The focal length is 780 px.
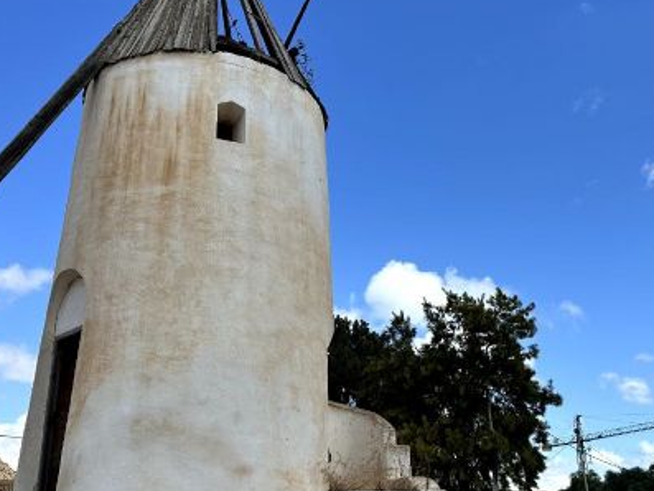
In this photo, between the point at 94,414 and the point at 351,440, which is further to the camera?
the point at 351,440

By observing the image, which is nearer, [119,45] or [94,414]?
[94,414]

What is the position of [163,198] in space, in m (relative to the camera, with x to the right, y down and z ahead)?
(-1.32, -0.38, 6.49)

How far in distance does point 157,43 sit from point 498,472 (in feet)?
72.8

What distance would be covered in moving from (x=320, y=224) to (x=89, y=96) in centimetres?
248

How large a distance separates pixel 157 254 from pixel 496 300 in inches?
899

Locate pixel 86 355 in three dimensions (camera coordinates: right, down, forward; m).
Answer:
(-1.86, 0.86, 6.17)

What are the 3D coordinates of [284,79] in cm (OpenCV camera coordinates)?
(-39, -153, 739)

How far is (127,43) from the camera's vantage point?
292 inches

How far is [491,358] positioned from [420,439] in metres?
3.82

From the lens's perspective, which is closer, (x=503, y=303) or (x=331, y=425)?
(x=331, y=425)

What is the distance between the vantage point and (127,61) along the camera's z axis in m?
7.19

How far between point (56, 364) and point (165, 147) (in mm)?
2181

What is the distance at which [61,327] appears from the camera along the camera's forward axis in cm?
698

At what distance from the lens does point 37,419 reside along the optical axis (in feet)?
22.7

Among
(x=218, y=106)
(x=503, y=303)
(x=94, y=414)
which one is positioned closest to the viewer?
(x=94, y=414)

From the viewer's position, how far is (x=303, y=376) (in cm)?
651

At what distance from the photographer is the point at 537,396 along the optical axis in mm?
26878

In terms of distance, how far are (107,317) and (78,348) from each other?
0.87 metres

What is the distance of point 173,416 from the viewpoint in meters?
5.86

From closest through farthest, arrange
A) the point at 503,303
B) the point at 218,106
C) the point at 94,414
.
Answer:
the point at 94,414
the point at 218,106
the point at 503,303

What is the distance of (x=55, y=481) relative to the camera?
6785 mm

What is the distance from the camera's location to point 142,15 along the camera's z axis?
7.91 meters
